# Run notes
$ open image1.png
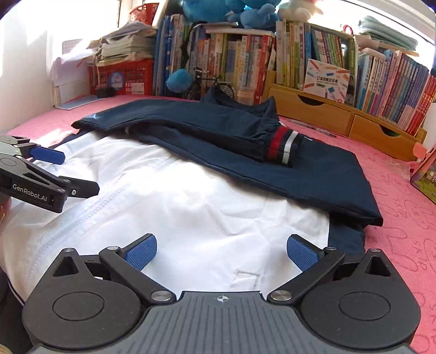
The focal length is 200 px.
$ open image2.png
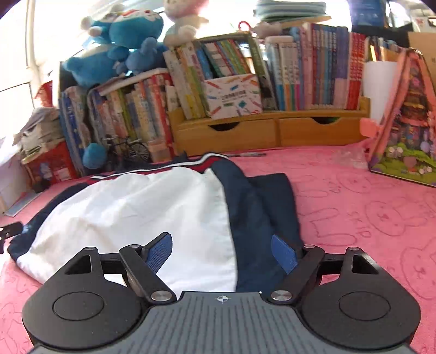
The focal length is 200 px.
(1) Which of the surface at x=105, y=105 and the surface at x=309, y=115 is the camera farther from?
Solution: The surface at x=105, y=105
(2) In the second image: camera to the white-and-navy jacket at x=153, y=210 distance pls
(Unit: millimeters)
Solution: About 257 millimetres
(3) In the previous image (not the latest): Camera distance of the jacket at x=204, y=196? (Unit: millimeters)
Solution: About 200 millimetres
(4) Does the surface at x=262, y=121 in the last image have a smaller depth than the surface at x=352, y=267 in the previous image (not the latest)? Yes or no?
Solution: No
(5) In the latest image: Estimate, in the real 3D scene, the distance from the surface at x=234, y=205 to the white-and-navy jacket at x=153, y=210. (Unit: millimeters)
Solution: About 108 millimetres
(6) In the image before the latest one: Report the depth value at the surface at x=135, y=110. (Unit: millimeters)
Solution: About 358 millimetres
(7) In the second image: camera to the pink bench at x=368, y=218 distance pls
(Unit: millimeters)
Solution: About 220 millimetres
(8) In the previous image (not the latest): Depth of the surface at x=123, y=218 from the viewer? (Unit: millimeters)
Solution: About 157 millimetres
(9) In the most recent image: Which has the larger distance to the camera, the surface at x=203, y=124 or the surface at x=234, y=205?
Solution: The surface at x=203, y=124
